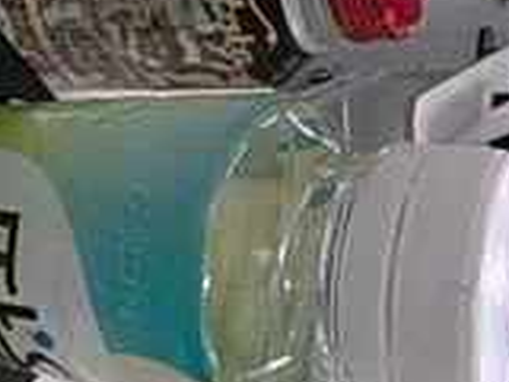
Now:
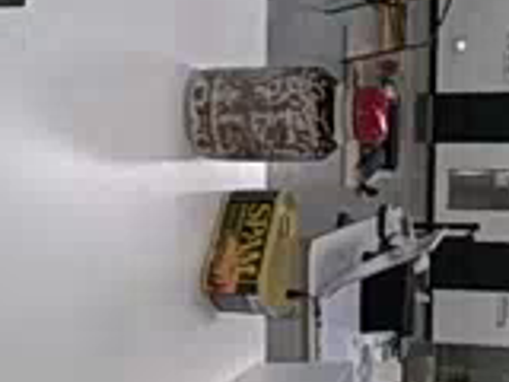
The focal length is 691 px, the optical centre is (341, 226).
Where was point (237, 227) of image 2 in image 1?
hidden
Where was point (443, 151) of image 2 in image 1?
out of view
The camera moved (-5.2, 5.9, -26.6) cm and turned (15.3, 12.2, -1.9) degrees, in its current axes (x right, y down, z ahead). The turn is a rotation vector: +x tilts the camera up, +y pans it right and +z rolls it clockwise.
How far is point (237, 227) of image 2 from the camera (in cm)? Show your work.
In image 1: hidden, so can't triangulate
Estimated depth ≈ 52.5 cm
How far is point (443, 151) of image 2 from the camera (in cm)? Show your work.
In image 1: out of view, so can't triangulate
Estimated depth ≈ 892.1 cm
